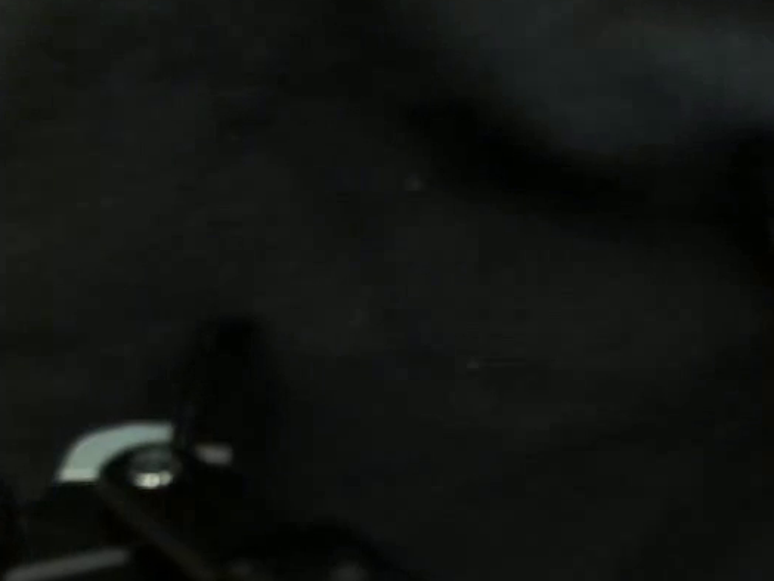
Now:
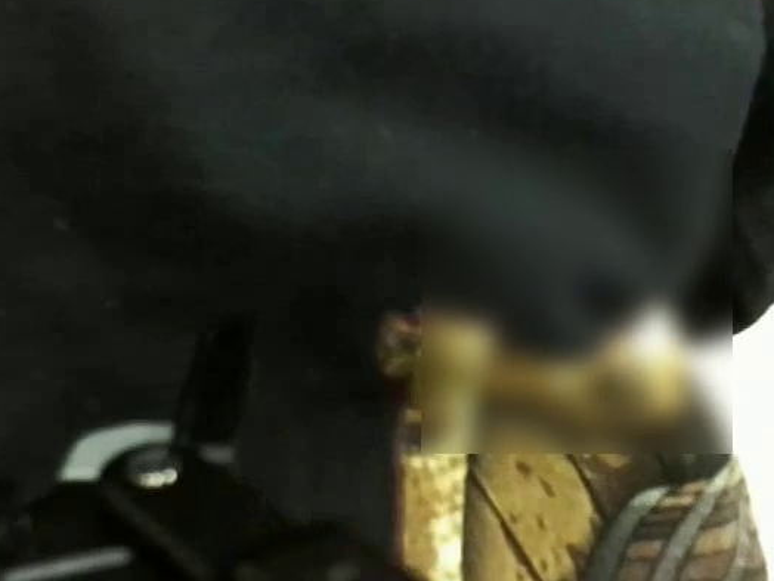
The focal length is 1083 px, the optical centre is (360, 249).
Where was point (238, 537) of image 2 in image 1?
on the gripper
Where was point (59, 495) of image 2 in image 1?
on the gripper
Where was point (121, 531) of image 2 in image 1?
on the gripper
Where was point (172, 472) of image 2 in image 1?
on the gripper
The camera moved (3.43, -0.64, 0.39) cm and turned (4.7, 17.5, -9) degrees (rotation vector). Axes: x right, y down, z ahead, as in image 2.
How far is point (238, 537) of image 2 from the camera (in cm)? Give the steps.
Match in image 1: it moves with the camera, so can't triangulate
Depth by eye ≈ 10.0 cm
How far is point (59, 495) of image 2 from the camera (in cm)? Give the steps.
Match in image 1: it moves with the camera, so can't triangulate
Depth by eye ≈ 11.5 cm
